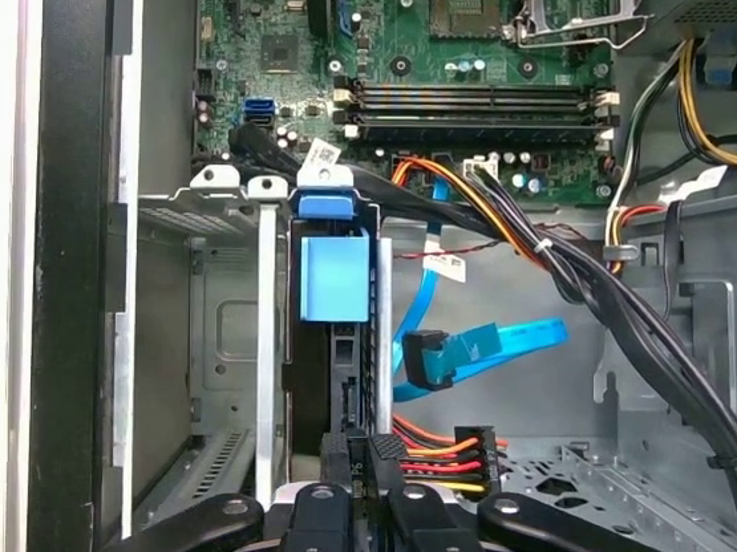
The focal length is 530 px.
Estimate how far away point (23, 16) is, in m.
0.331
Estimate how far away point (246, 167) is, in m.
0.254
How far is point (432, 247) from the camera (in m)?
0.258
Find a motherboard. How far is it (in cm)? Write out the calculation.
Pixel: (368, 43)
Edges: (198, 69), (612, 69)
Size in pixels = 612 − 198 = 414 px
Actual size ≈ 24.1 cm
Depth = focal length × actual size / size in pixels = 530 × 24.1 / 414 = 30.9 cm
